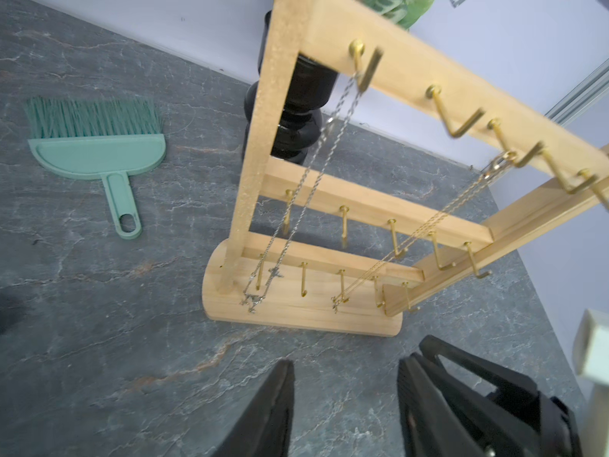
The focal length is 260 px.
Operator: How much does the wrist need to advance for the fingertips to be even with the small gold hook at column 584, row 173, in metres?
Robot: 0.098 metres
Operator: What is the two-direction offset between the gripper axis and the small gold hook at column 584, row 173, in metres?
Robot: Right by 0.154 metres, up by 0.042 metres
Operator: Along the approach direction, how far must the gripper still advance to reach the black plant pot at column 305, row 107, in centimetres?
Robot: 26.4 centimetres
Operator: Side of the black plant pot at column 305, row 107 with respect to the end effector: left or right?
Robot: Left
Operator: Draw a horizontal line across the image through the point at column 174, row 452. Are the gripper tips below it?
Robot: No
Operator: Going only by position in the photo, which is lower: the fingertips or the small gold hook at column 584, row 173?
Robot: The fingertips
